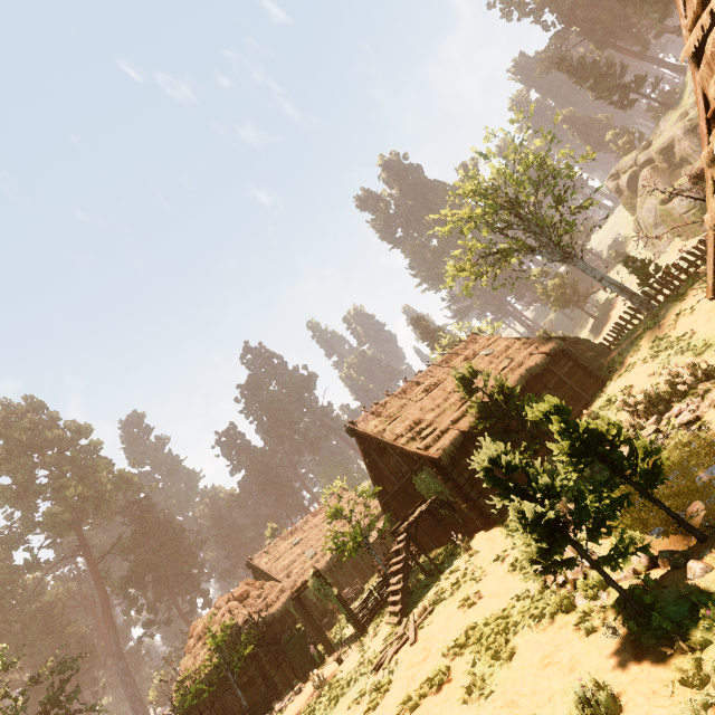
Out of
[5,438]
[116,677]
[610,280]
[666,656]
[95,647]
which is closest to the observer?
[666,656]

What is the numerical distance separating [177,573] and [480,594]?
188 ft

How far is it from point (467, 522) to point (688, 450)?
28.1 feet

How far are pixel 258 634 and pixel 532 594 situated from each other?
1718 centimetres

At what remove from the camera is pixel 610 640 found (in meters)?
6.11

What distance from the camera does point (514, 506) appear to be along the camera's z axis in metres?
6.35

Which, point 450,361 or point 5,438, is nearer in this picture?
point 450,361

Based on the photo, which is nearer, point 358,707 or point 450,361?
point 358,707

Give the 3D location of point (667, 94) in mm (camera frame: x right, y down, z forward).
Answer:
(50161, -42569, 57844)

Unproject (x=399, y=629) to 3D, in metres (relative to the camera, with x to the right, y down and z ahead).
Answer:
(1.48, 9.59, 12.60)

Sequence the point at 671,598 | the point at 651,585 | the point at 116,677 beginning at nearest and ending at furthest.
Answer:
the point at 671,598
the point at 651,585
the point at 116,677

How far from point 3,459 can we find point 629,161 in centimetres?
9559

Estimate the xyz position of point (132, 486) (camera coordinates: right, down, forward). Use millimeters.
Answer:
(-35597, 20404, 56531)

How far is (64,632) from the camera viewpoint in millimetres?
51531

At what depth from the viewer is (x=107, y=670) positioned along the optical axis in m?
67.6

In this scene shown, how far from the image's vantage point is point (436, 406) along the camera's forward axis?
19.1 meters

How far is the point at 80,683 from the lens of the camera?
163 ft

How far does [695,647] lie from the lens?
4.91m

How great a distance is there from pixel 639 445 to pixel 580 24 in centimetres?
8384

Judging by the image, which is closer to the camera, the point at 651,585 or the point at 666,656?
the point at 666,656

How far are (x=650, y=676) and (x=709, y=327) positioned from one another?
1515 cm

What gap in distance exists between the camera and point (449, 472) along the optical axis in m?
15.4

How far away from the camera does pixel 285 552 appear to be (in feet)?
103
